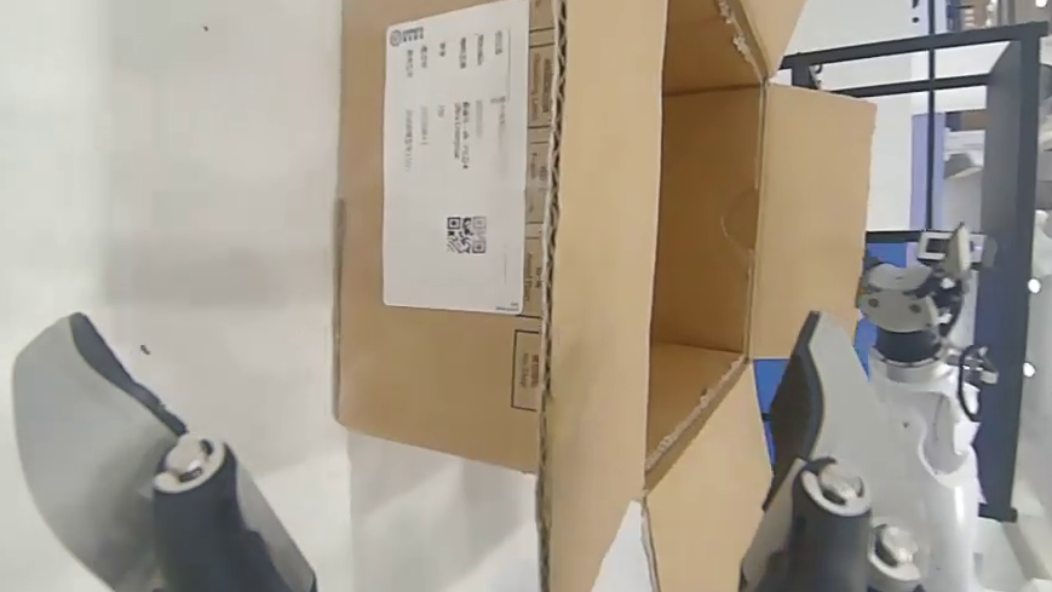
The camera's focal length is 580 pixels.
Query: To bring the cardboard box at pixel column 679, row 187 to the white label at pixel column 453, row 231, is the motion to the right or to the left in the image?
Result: left
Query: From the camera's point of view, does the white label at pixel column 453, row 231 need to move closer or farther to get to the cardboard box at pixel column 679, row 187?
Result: farther
